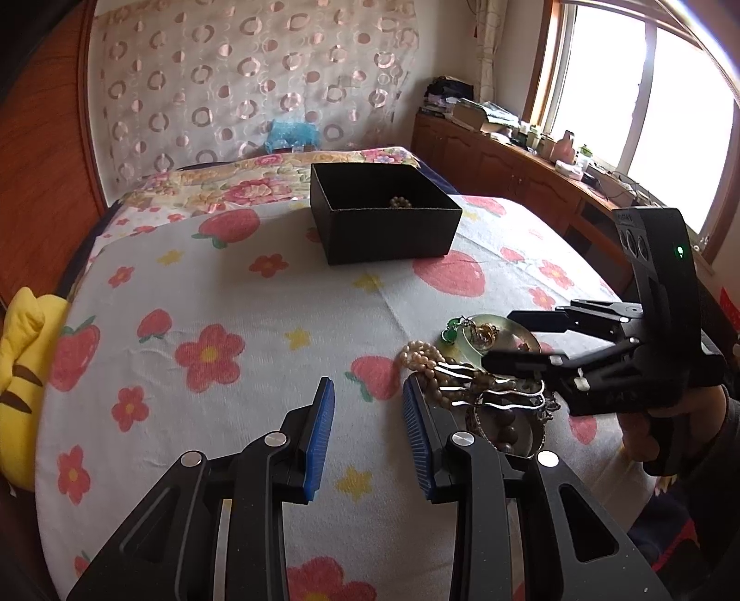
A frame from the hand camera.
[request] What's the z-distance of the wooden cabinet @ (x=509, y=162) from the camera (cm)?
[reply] 127.9
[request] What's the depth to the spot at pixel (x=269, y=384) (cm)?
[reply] 17.1
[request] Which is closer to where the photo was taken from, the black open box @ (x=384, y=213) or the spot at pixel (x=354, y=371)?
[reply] spot at pixel (x=354, y=371)
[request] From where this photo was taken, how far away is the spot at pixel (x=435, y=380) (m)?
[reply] 0.175
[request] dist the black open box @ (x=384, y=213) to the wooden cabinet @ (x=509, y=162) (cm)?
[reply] 150.6
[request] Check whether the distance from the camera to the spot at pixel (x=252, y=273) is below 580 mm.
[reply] yes
